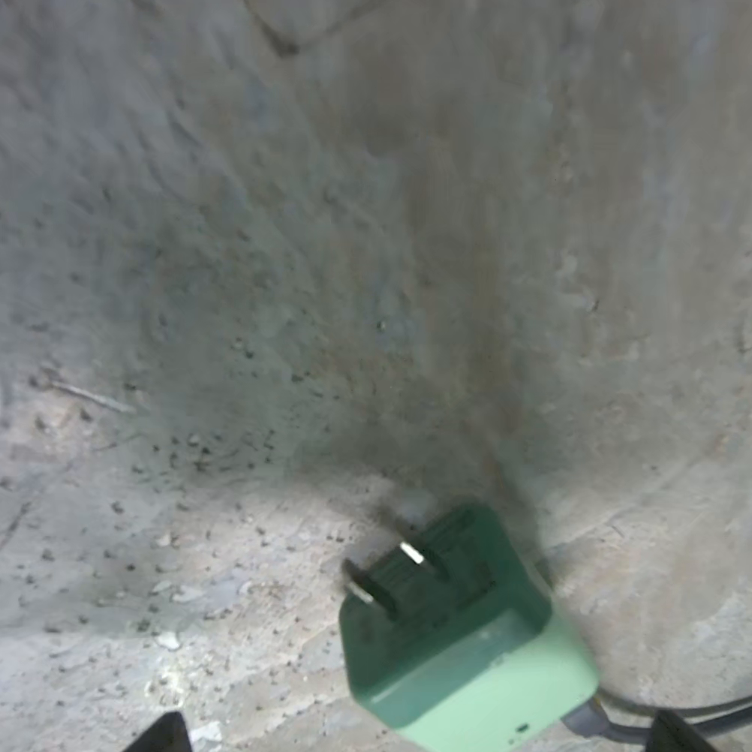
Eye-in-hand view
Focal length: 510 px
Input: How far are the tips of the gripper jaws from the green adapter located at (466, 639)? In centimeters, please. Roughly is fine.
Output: 2 cm
